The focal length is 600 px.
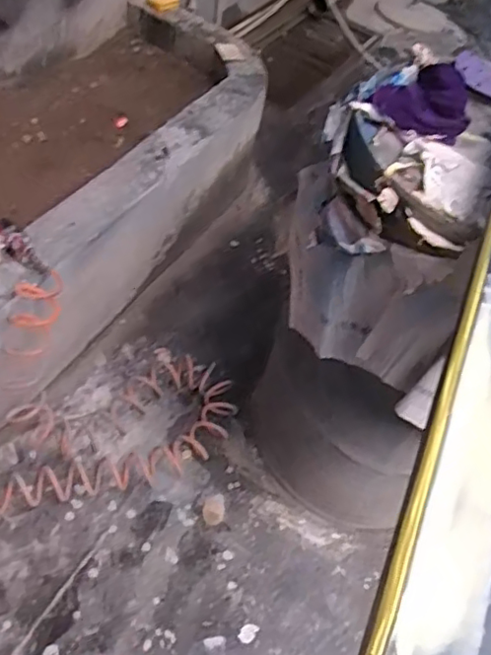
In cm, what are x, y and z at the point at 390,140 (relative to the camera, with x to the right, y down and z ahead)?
(22.4, -28.7, 90.8)

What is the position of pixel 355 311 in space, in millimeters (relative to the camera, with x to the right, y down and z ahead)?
(180, -27, 976)

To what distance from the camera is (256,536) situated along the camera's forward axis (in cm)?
138.8

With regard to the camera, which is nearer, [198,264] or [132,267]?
[132,267]

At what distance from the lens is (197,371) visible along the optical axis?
63.01 inches

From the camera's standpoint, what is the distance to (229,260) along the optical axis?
1.932 metres

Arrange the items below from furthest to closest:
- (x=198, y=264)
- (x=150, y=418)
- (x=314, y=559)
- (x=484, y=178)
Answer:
(x=198, y=264) → (x=150, y=418) → (x=314, y=559) → (x=484, y=178)

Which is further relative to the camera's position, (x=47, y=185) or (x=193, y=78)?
(x=193, y=78)

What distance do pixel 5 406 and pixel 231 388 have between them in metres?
0.550

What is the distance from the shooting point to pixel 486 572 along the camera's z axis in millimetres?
412

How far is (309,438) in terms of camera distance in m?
1.465

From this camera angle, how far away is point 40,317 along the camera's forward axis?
3.786 feet

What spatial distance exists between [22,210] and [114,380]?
1.600 feet

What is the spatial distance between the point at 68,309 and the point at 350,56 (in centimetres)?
187.3

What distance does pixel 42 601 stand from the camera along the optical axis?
4.030 feet

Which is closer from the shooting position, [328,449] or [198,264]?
[328,449]

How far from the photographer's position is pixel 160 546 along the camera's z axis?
1335 millimetres

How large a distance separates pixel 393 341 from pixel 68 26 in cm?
159.9

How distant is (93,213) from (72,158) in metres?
0.397

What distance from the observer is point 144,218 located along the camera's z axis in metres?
1.504

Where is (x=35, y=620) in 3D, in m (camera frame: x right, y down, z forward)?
(-0.417, 0.581, 1.202)

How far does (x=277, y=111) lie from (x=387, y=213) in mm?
1832

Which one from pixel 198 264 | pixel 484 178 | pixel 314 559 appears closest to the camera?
pixel 484 178
